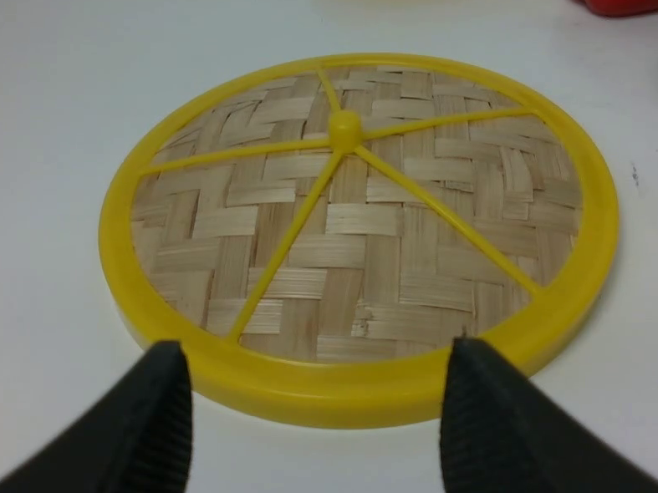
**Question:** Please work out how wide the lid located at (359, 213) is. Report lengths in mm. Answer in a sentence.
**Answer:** The span of the lid located at (359, 213) from edge to edge is 202mm.

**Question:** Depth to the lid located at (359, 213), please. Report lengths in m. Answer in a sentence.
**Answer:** In this image, the depth of the lid located at (359, 213) is roughly 0.297m.

